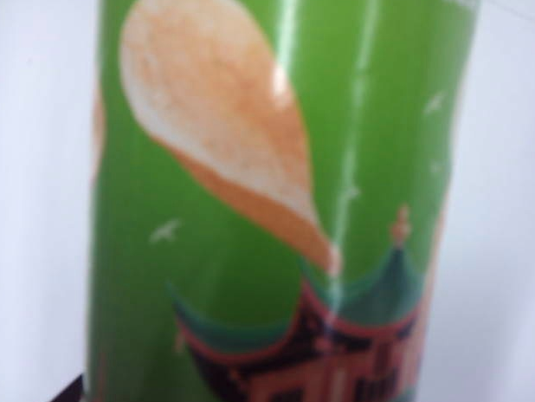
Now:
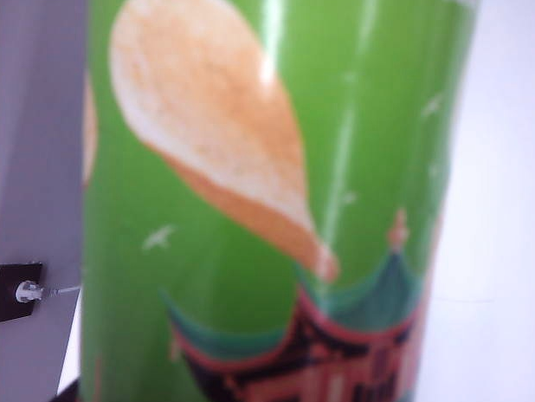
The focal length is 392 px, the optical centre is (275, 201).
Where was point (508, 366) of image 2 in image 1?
out of view
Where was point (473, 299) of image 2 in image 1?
out of view
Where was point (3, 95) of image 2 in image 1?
out of view
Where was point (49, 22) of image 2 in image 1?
out of view
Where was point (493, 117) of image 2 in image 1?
out of view
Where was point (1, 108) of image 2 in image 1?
out of view
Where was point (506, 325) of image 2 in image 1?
out of view
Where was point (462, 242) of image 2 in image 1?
out of view
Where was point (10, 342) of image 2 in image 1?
out of view
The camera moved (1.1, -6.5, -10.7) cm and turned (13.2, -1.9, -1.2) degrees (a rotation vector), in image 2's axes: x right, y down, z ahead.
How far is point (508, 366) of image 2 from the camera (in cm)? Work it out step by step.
Match in image 1: out of view, so can't triangulate
Depth ≈ 20.1 cm
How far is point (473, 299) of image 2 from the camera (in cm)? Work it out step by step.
Match in image 1: out of view, so can't triangulate
Depth ≈ 20.9 cm
